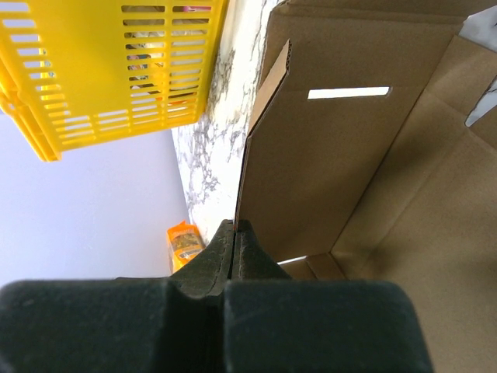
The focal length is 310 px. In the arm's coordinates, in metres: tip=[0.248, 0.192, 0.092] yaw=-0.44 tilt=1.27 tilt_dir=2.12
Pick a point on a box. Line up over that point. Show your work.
Box: at (373, 186)
Going straight down, the gripper lands at: (371, 205)
Error right in the picture: about 0.000 m
Error up in the picture: about 0.011 m
Picture right, in the arm's axes = (cos(yaw), sin(yaw)) = (cos(-0.44), sin(-0.44)) = (0.905, -0.426)
Picture up, in the arm's axes = (-sin(yaw), cos(yaw)) = (0.426, 0.905)
Move = error right * picture right + error up * picture up = 0.000 * (0.905, -0.426) + 0.011 * (0.426, 0.905) = (0.005, 0.010) m
Goal = tip + move = (0.248, 0.192) + (0.005, 0.010) = (0.253, 0.202) m
Distance to move = sqrt(0.005^2 + 0.010^2) = 0.011 m
Lined up before moving (within 0.02 m)? 0.011 < 0.02, so yes
